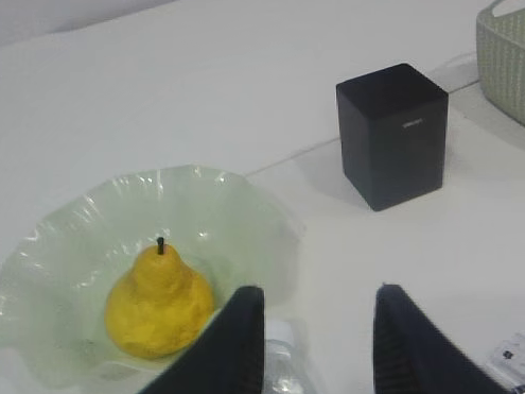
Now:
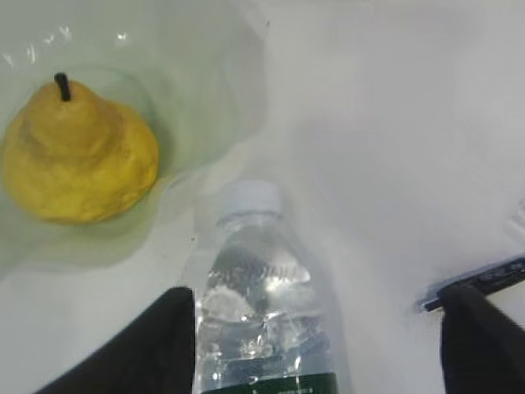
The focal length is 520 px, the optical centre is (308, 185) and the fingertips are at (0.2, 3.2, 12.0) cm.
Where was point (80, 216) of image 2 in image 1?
[149, 343]
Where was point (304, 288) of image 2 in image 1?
out of view
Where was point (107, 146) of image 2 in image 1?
[179, 289]
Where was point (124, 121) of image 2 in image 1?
[193, 276]
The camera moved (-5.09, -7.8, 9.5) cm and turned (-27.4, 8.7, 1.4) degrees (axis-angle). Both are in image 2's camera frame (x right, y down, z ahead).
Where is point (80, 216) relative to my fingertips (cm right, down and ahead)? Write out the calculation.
In image 1: (149, 343)
Lens distortion: small
Corrected for the turn = (149, 343) rotated by (27.4, -8.7, -1.4) degrees = (64, 95)
Shift in y = 95 - 216 = -121 px
Pixels from centre = 95 - 185 = -90 px
Depth = (focal length · move down - pixels from centre · move ahead) / shift = (520 · (-7.8) - (-90) · 9.5) / (-121) = (-4056 - (-855)) / (-121) = -3201 / (-121) = 26.5 cm
Right of the camera = (x - centre x) · depth / focal length = (80 - 308) · 26.5 / 520 = -11.6 cm
Down from the camera = (y - centre y) · depth / focal length = (216 - 185) · 26.5 / 520 = 1.6 cm
Offset = (right, down, depth) - fingertips = (-11.6, 1.6, 26.5) - (0.2, 3.2, 12.0) = (-11.8, -1.6, 14.5) cm
If I closed now, would that point be between the fingertips? no
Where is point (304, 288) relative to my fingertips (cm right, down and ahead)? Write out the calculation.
In image 1: out of view, so can't triangulate
Depth ≈ 24.2 cm
Right of the camera = (x - centre x) · depth / focal length = (304 - 308) · 24.2 / 520 = -0.2 cm
Down from the camera = (y - centre y) · depth / focal length = (288 - 185) · 24.2 / 520 = 4.8 cm
Offset = (right, down, depth) - fingertips = (-0.2, 4.8, 24.2) - (0.2, 3.2, 12.0) = (-0.4, 1.6, 12.2) cm
If I closed now, would that point be between the fingertips? no
